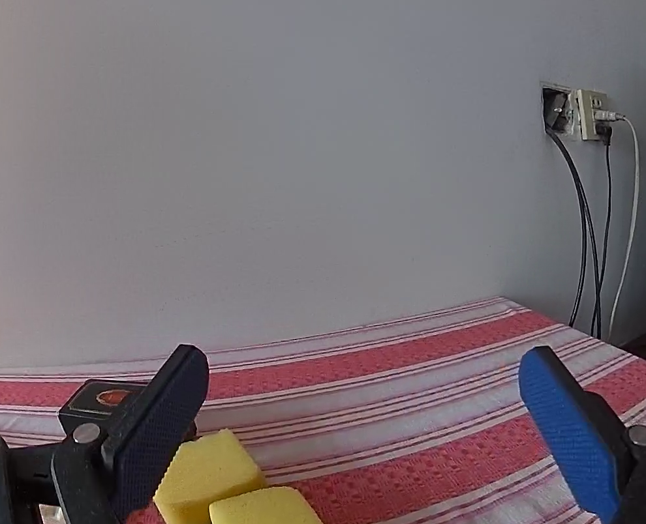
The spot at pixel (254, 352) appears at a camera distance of 425 millimeters.
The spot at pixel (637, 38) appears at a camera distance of 532 millimeters.
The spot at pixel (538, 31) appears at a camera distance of 466 millimeters.
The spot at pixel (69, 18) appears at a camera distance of 306 millimeters.
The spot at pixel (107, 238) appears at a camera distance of 377 millimeters.
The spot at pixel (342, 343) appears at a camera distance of 435 millimeters.
